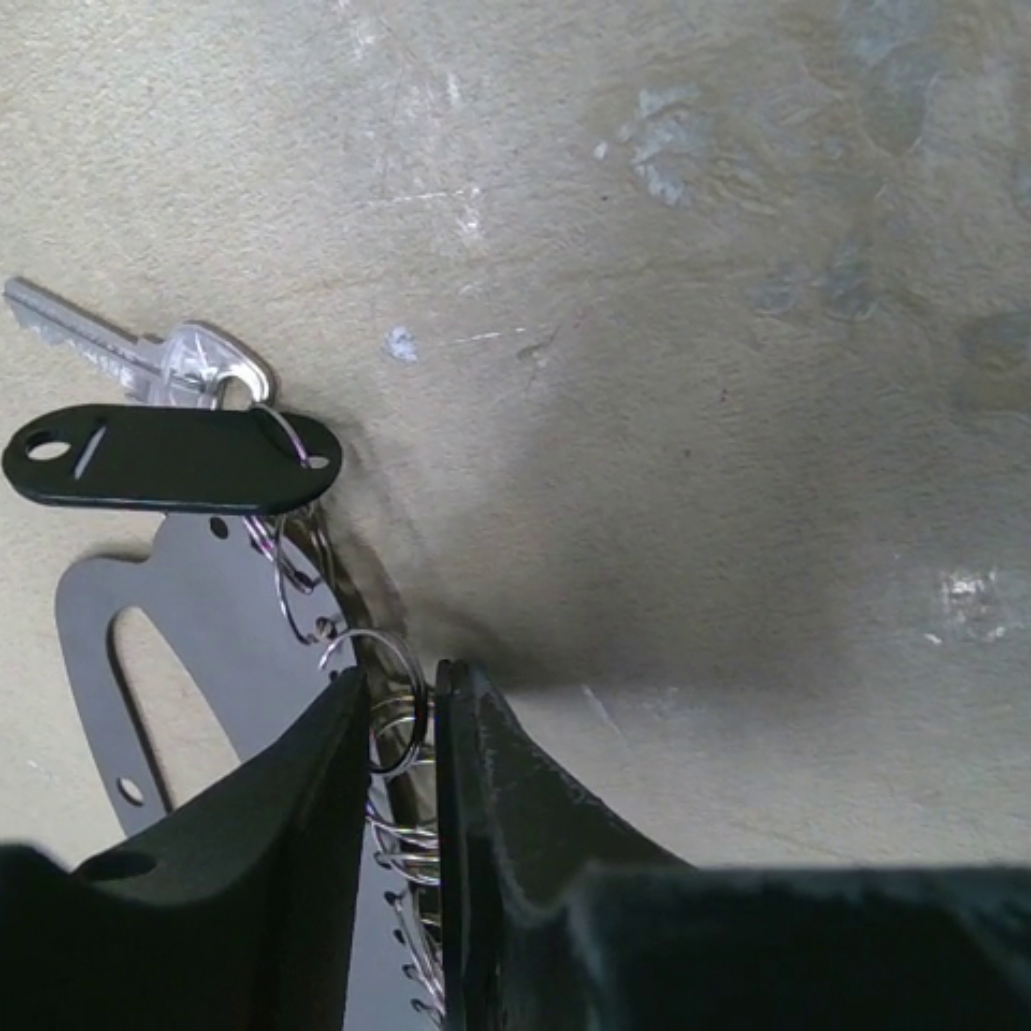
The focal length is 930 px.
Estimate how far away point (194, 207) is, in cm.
13.4
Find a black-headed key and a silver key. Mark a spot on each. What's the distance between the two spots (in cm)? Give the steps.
Black-headed key: pixel (172, 456), depth: about 13.2 cm
Silver key: pixel (104, 344), depth: about 15.1 cm
Gap across the image: about 2.7 cm
Depth gap = 15.1 - 13.2 = 1.9 cm
Total distance = sqrt(gap across the image^2 + depth gap^2) = sqrt(2.7^2 + 1.9^2) = 3.3 cm
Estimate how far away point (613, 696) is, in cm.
14.3
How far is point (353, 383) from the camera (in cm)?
13.7
